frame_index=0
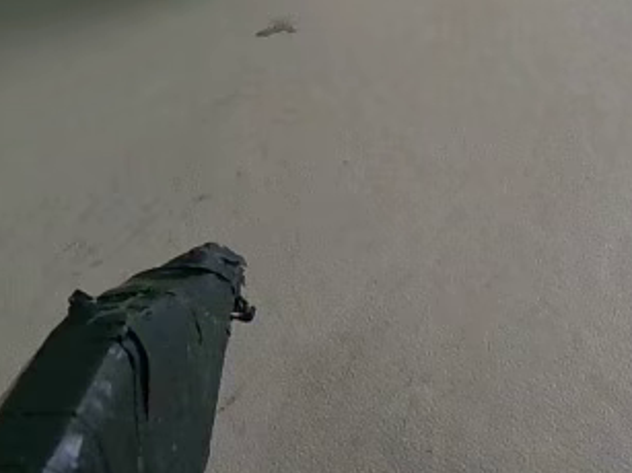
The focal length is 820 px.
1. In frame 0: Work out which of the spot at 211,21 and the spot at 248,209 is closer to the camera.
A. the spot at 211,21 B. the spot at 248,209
B
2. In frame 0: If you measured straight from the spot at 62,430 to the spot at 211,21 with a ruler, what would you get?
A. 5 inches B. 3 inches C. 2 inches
A
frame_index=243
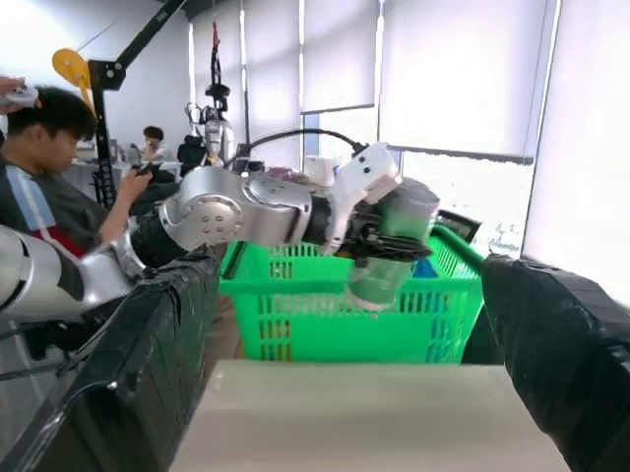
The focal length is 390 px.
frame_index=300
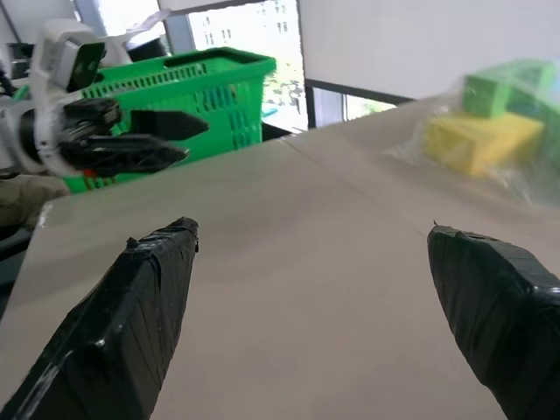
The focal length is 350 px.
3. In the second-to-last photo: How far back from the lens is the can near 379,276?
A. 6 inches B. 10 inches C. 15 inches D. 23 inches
C
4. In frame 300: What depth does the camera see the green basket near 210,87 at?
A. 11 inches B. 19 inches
B
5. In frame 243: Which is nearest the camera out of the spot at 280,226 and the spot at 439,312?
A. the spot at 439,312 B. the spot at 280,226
B
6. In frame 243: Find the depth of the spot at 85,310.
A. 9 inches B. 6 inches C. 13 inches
C
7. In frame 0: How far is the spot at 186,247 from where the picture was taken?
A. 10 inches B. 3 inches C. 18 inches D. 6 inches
D
